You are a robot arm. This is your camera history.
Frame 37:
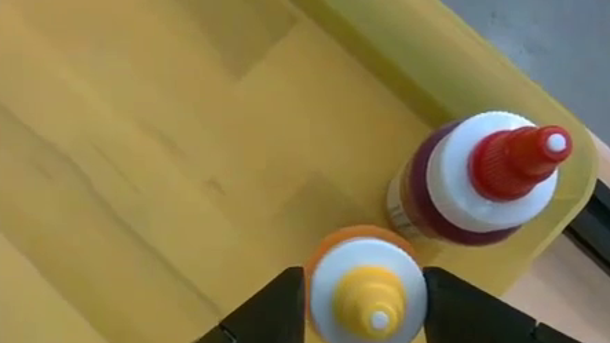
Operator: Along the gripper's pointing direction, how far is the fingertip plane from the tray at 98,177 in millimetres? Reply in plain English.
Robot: Roughly 101 millimetres.
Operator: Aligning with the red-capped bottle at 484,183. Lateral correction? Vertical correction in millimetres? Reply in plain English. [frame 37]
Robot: Jog 25 millimetres right and 26 millimetres up.
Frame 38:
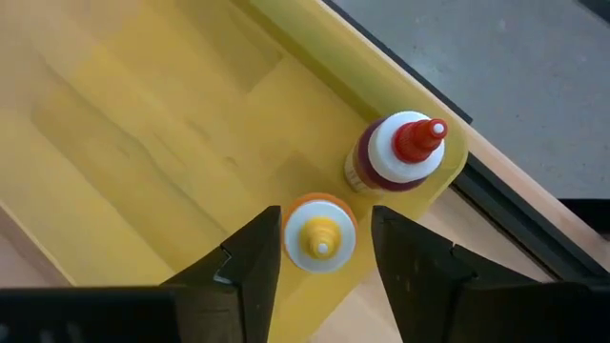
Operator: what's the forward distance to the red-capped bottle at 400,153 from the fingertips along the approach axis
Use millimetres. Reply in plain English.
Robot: About 19 millimetres, forward only.
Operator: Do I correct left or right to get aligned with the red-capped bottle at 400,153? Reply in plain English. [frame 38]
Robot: Pretty sure it's right.
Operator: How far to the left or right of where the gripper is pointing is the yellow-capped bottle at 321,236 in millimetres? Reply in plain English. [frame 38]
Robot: I'd say 4 millimetres left.
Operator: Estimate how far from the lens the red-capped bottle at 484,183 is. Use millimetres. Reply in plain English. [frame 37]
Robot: Looks like 102 millimetres.
